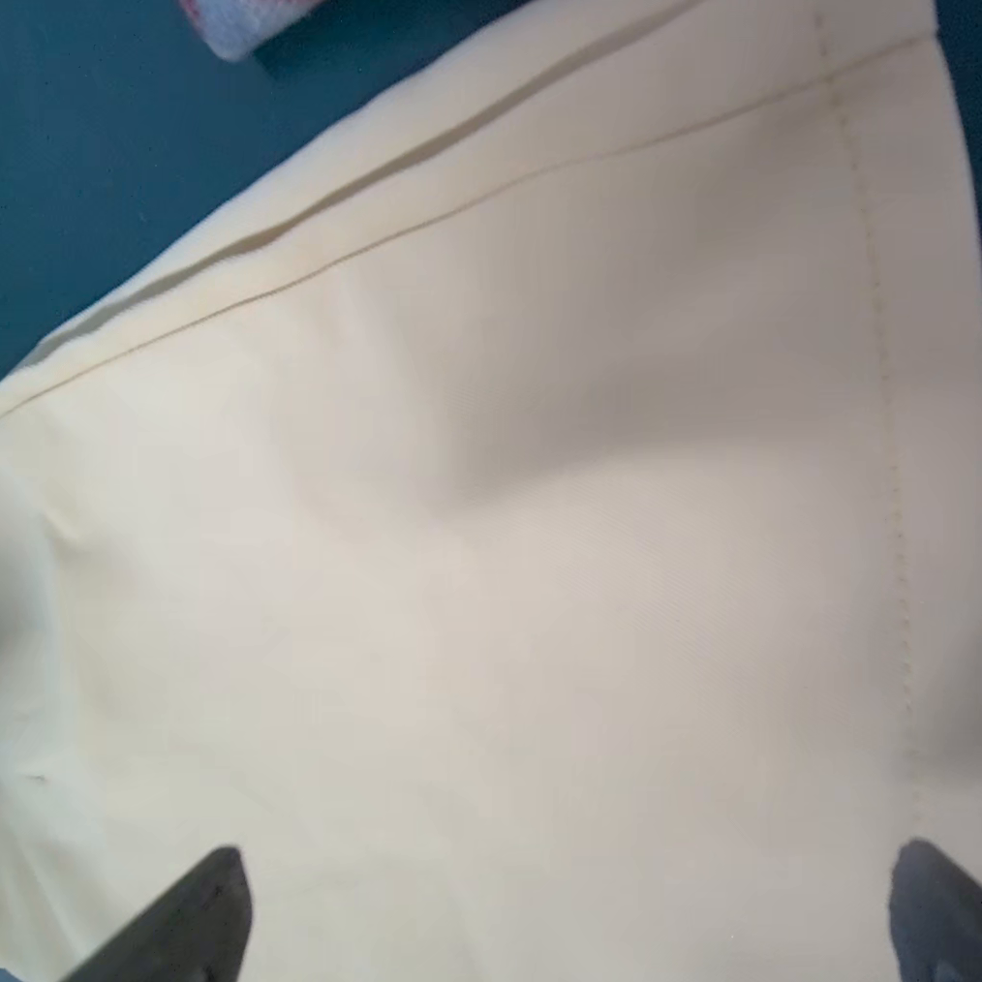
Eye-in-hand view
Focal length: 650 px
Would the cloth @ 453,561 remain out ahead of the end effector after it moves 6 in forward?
no
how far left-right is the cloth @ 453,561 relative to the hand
0.9 in to the left
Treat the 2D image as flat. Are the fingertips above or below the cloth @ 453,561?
below
